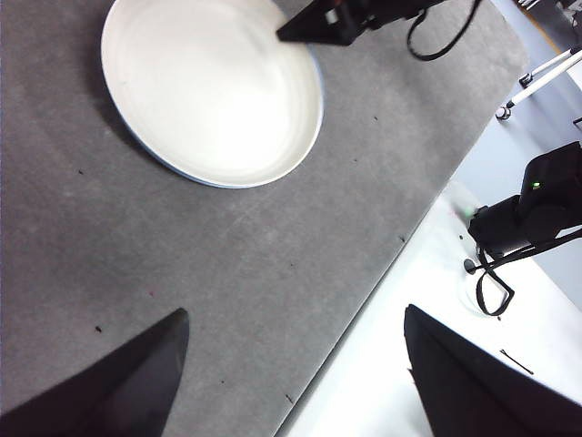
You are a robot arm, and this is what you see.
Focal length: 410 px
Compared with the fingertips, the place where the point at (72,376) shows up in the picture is lower.
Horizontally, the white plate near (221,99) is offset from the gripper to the left.
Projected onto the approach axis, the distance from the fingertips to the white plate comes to 32 centimeters.
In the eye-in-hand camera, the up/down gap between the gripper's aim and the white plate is 4 centimeters up.
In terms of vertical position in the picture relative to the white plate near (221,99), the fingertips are further down.
